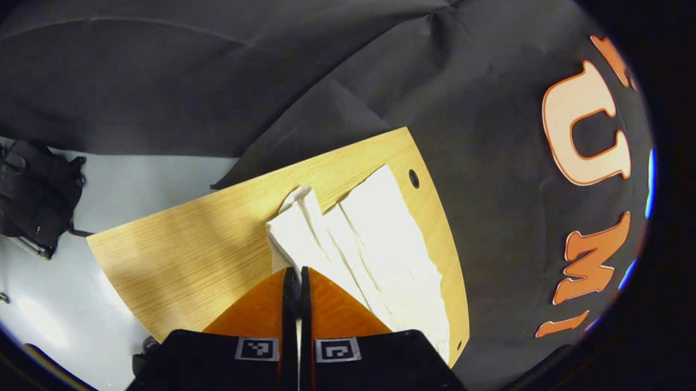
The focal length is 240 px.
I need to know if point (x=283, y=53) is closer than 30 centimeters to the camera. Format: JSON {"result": false}
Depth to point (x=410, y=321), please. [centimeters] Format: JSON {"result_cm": 43.7}
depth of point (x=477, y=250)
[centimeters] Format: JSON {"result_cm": 75.2}
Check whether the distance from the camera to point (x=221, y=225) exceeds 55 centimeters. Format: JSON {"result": false}
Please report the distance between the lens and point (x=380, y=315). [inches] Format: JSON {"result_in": 14.2}
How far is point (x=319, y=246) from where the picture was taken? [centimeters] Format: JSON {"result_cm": 30.5}
